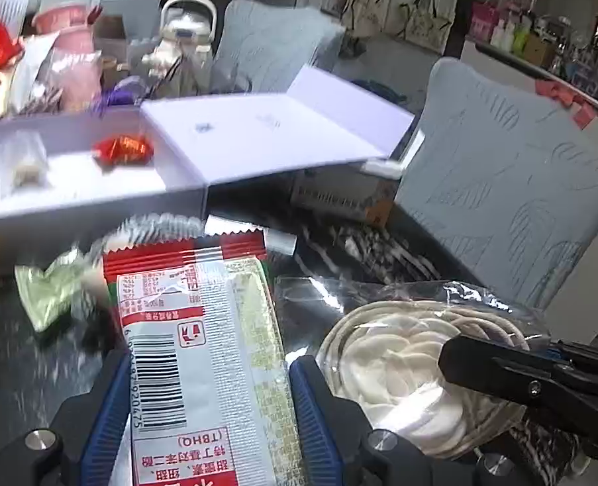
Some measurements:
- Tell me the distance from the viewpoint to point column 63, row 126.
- 420 millimetres.
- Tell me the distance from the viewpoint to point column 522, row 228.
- 623 millimetres.
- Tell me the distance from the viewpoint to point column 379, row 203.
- 464 millimetres.
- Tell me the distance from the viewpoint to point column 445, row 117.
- 731 millimetres.
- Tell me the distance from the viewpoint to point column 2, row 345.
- 220 millimetres.
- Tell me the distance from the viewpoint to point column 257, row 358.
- 119 millimetres.
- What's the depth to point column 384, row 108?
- 472 millimetres.
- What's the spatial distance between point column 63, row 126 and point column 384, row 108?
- 391 millimetres.
